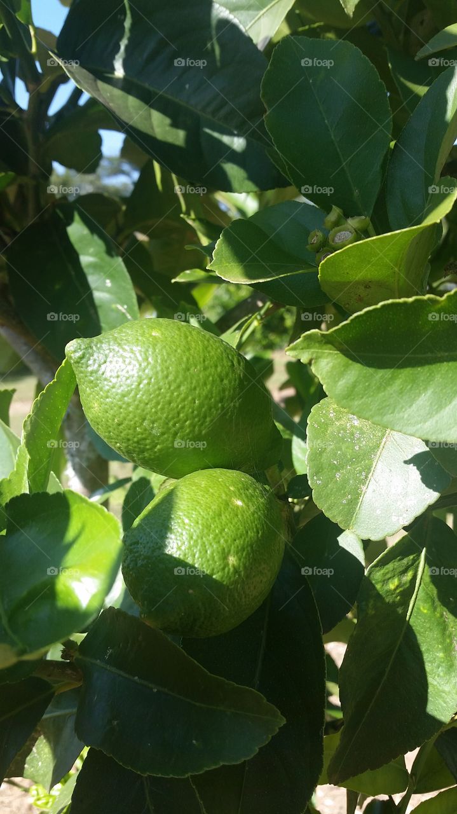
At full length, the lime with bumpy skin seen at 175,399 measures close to 0.087 m.
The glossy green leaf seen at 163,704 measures 0.044 m across.
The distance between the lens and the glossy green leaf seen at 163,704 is 0.379 m.
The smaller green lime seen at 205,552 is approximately 0.062 m in width.
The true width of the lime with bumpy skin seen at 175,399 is 0.055 m.
